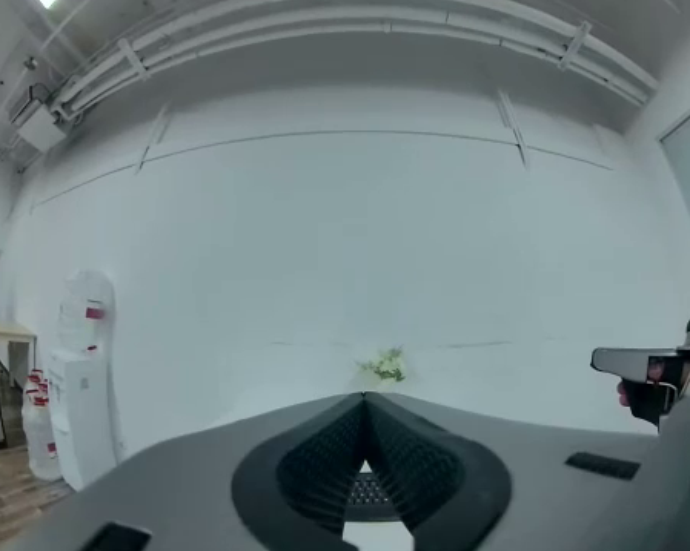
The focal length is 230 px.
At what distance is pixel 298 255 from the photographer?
3.361 ft

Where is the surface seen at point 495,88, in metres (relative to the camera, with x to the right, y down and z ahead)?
(1.044, -1.352, 1.171)

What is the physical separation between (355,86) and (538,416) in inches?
82.93

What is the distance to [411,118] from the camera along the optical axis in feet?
3.757

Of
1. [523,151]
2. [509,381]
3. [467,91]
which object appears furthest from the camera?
[467,91]

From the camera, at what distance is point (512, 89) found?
1160mm

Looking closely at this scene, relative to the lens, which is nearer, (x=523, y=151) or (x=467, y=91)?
(x=523, y=151)

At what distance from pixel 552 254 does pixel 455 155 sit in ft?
2.365

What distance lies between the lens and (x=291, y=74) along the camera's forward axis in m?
1.347

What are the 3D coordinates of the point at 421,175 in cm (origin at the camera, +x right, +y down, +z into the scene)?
(37.5, -49.8, 105.3)

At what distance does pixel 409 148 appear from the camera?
1.097 metres

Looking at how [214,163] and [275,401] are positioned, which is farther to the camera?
[214,163]

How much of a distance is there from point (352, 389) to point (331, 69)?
1.969 metres

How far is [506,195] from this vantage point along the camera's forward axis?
987 millimetres

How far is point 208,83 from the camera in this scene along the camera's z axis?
1453 mm

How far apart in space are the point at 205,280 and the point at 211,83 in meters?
1.684

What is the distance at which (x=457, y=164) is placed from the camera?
3.445ft

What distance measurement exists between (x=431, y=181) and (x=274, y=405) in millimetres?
1250

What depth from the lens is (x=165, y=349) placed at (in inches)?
39.50

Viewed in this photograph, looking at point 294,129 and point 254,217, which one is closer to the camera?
point 254,217

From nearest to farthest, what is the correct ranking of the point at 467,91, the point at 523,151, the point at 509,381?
1. the point at 509,381
2. the point at 523,151
3. the point at 467,91

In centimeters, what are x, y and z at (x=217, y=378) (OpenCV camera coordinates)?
(-58.0, 46.2, 94.6)

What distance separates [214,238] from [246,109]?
93.0 centimetres
